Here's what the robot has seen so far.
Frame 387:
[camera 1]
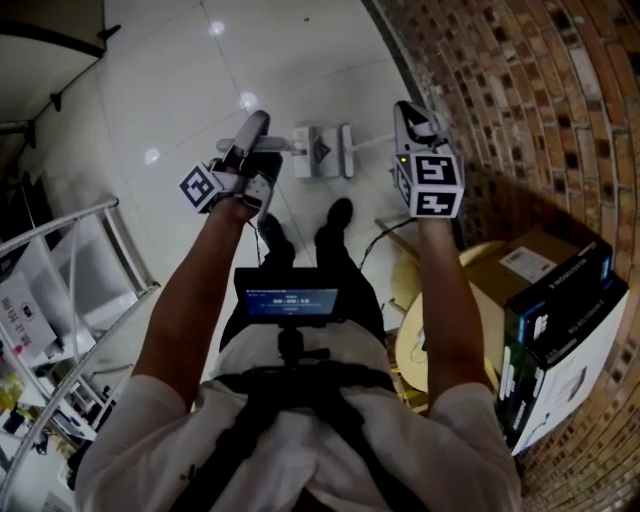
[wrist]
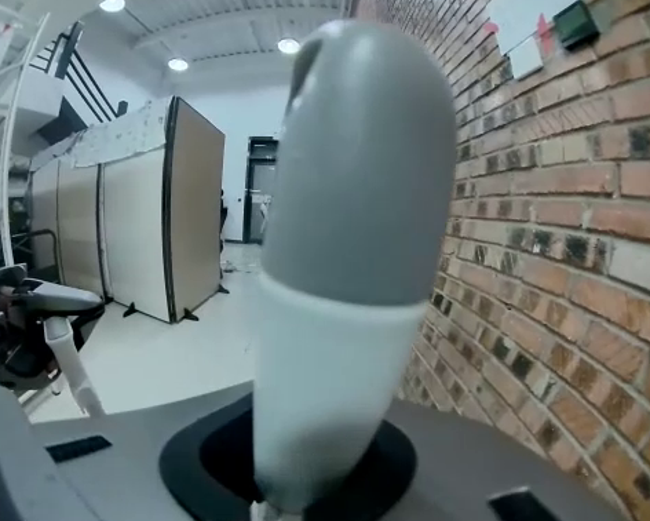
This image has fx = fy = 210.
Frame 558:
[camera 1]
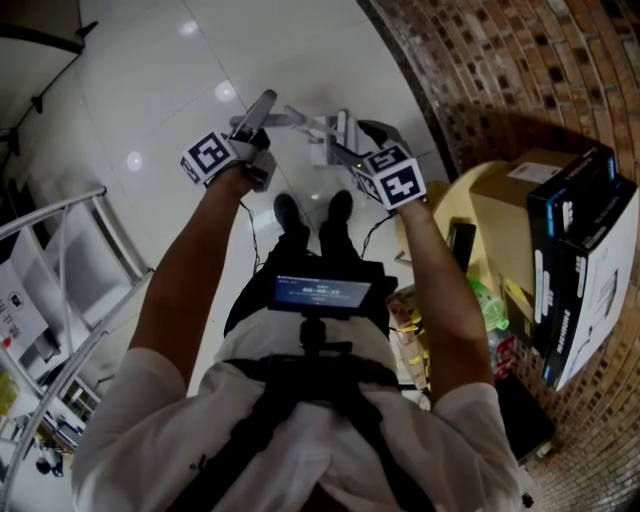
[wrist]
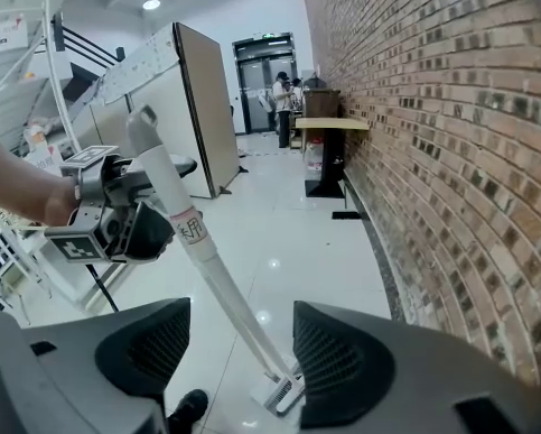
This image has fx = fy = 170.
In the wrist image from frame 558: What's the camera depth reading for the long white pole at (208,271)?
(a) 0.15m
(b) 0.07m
(a)
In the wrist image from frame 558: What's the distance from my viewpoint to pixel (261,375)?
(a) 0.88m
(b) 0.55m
(b)
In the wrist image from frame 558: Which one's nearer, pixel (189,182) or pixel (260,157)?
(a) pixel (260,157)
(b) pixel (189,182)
(b)
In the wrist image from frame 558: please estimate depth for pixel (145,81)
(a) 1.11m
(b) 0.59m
(a)
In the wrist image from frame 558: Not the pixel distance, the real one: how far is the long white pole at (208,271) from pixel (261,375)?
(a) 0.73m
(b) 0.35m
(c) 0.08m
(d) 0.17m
(a)
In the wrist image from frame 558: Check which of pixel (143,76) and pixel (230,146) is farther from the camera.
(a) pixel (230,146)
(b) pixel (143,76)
(a)
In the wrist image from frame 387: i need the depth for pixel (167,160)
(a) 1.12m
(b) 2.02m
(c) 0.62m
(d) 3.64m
(a)
